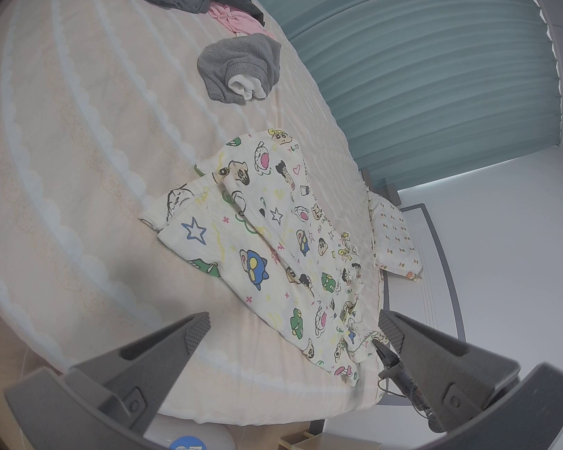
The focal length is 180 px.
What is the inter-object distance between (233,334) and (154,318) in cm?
8.9

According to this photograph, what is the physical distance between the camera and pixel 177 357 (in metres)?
0.065

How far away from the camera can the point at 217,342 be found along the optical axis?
0.539 feet

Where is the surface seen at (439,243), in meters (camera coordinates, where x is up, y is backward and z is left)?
(-0.135, -1.012, -1.136)

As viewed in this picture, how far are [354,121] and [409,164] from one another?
0.693m

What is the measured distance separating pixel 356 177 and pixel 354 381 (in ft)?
3.626

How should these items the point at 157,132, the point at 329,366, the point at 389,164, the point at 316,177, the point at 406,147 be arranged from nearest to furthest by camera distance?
the point at 157,132 → the point at 329,366 → the point at 316,177 → the point at 406,147 → the point at 389,164

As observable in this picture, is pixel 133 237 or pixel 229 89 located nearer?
pixel 133 237

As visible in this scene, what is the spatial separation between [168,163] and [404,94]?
1.674 meters

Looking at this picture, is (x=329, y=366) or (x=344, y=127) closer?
(x=329, y=366)

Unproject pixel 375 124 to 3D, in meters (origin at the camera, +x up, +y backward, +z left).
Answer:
(0.862, -1.294, -0.794)

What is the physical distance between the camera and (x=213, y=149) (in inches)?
8.97

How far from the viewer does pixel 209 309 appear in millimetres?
169

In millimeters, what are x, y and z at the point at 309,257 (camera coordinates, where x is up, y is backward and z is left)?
(-65, -350, -54)

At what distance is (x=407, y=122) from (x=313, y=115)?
1125 millimetres

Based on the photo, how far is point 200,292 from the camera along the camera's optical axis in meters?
0.167

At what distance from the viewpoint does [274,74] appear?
318 millimetres

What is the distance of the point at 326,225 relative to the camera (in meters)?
0.457

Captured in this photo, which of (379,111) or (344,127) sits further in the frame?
(344,127)

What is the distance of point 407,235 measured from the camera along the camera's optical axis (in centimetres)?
113.9

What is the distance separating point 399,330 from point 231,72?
36.2cm

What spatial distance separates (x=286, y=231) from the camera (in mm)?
301

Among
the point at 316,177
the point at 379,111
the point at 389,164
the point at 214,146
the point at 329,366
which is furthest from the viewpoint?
the point at 389,164
